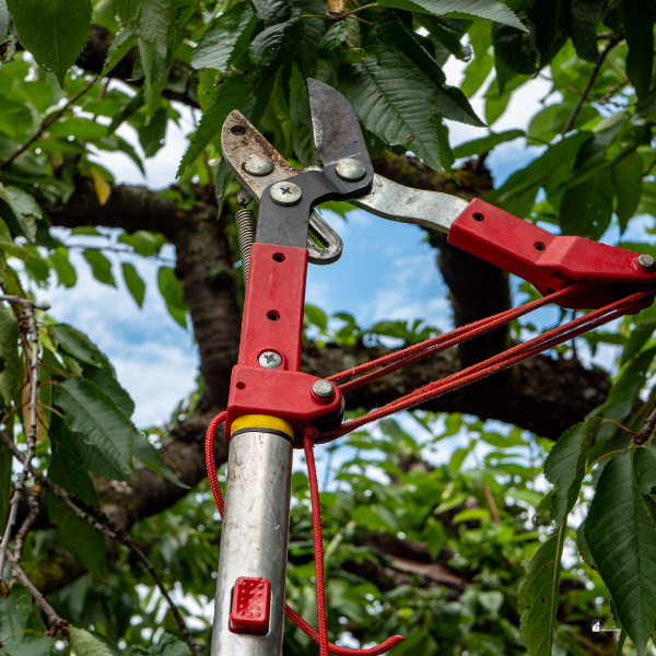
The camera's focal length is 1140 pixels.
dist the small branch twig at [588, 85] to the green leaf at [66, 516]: 51.5 cm.
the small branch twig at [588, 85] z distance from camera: 88.9 cm.
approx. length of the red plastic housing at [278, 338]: 7.5 cm.
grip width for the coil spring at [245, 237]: 0.8 cm.
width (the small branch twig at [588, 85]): 0.4 cm.
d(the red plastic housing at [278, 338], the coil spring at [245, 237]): 7.2 cm.
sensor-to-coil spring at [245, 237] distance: 55.5 cm.
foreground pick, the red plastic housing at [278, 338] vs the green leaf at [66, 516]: The red plastic housing.
